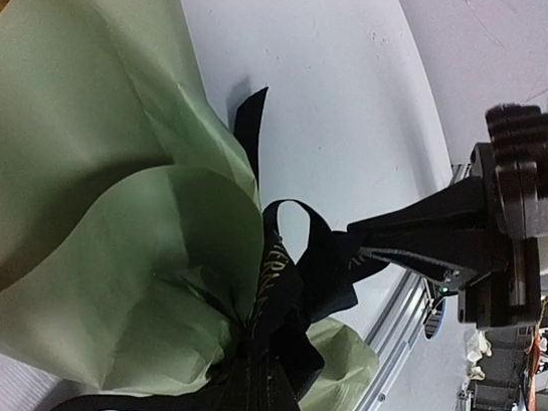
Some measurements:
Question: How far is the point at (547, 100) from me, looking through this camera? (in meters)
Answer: Measured from the camera, the point at (547, 100) is 0.440 meters away.

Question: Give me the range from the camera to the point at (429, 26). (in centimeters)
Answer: The estimated depth of the point at (429, 26) from the camera is 49.5 centimeters.

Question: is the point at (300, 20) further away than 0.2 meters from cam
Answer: Yep.

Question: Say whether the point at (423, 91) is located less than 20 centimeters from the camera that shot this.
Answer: Nope.

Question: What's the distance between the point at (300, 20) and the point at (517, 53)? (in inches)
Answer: Going straight from the point at (300, 20) to the point at (517, 53) covers 16.2 inches.

